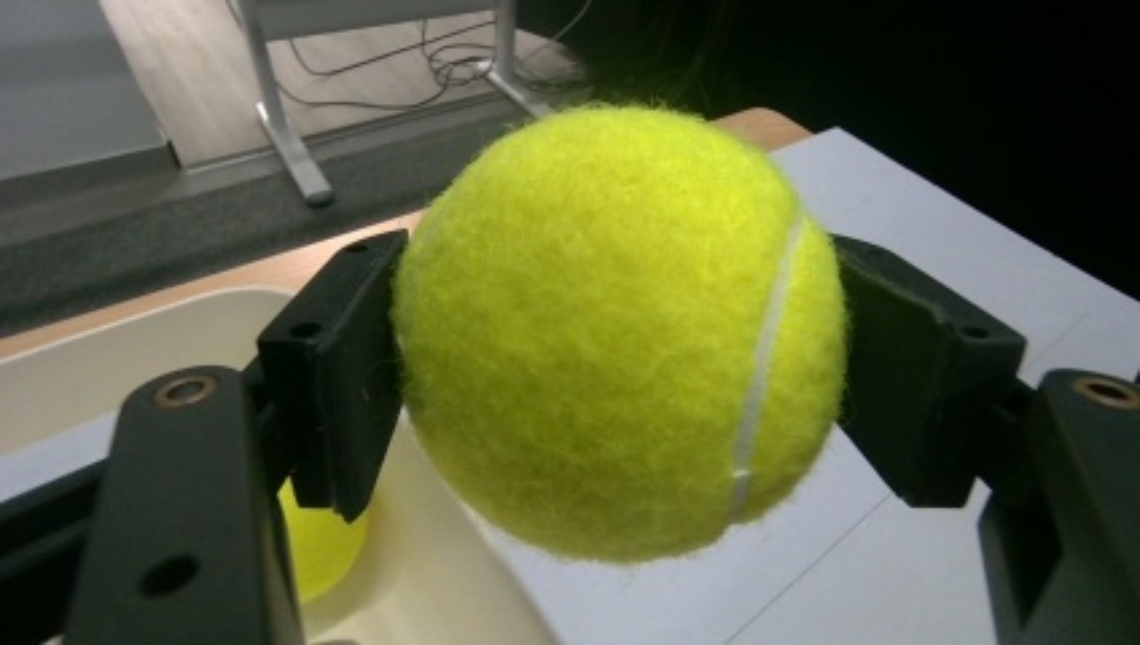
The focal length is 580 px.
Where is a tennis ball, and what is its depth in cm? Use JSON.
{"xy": [619, 329], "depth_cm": 7.4}
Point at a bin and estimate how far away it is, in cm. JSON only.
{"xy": [92, 356], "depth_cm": 32.7}
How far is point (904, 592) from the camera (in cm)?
30.4
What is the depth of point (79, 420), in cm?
30.7
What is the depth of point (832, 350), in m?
0.083
